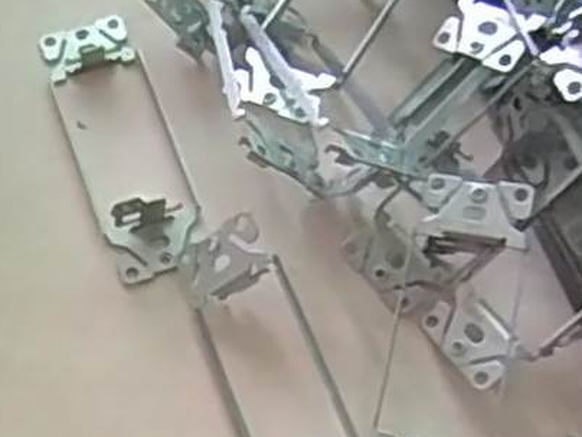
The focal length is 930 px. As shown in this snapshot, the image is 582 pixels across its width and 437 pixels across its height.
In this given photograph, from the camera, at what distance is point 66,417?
0.29 meters

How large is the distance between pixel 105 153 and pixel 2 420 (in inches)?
4.15

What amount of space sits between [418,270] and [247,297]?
0.191 ft

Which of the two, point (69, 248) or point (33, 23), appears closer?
point (69, 248)

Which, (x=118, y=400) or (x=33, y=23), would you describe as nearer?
(x=118, y=400)

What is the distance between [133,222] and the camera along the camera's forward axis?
1.057 ft

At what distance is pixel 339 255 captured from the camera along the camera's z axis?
335 millimetres

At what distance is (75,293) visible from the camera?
31.1cm

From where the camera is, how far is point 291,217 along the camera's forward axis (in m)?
0.34

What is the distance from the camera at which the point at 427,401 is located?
31.4 centimetres

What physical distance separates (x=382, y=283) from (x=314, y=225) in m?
0.03

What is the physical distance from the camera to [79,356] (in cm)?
30.2

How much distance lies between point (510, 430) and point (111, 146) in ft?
0.55

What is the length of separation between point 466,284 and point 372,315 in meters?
0.03

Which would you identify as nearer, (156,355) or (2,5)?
(156,355)

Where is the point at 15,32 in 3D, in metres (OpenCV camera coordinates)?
(-0.103, -0.070, 0.345)

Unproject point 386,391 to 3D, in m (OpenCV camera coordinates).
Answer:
(0.031, 0.057, 0.312)

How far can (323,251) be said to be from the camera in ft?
1.10

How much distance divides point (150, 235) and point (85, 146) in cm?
4.3

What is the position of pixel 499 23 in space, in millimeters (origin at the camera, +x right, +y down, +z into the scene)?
(68, -64, 335)

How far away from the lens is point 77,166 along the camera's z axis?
1.091 feet
